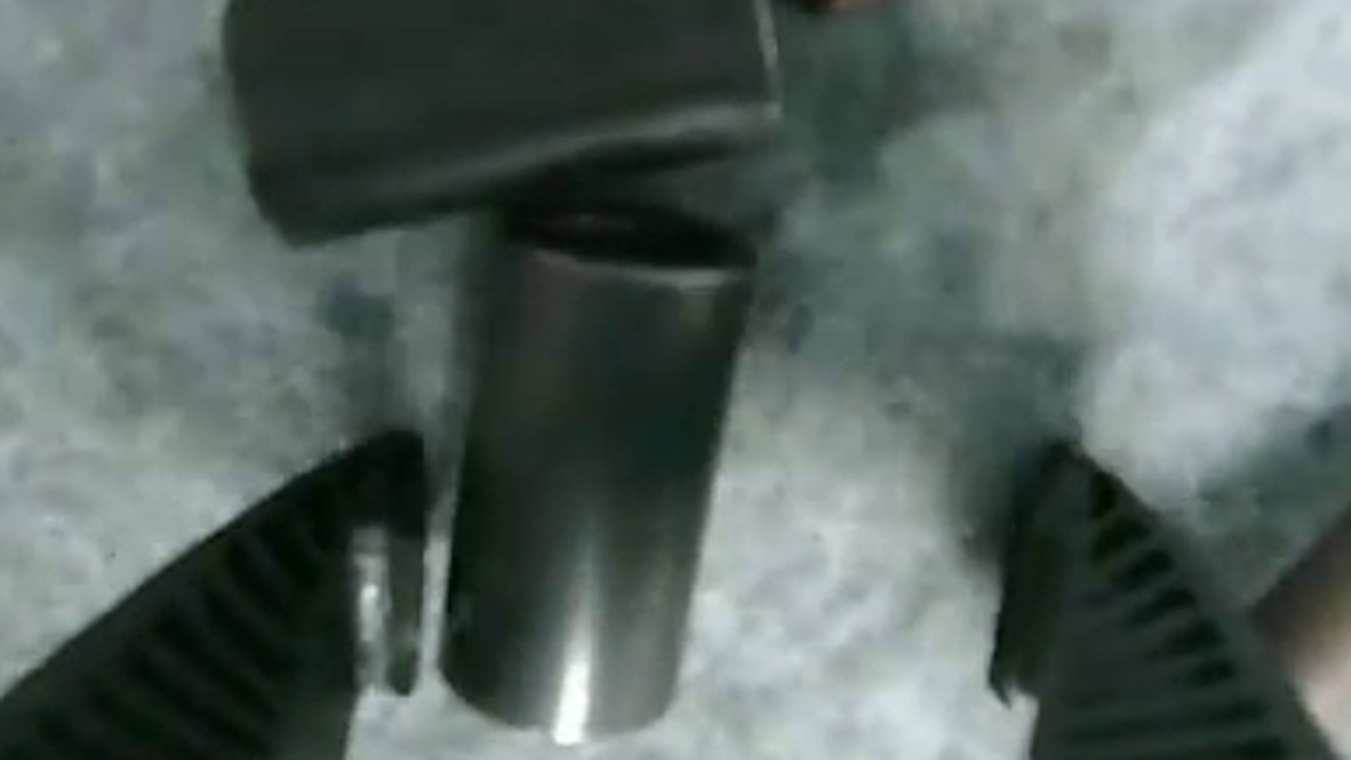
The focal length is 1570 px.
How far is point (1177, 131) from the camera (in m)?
0.11
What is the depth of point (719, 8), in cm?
9.7
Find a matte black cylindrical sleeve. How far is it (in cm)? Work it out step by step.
Position in the image: (621, 306)
Opposite edges: (538, 726), (636, 210)
Span in pixels = √((636 − 538)² + (726 − 210)²) = 525 px
True span ≈ 3.6 cm
Depth = focal length × true span / span in pixels = 1570 × 3.6 / 525 = 10.8 cm
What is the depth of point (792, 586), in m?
0.12
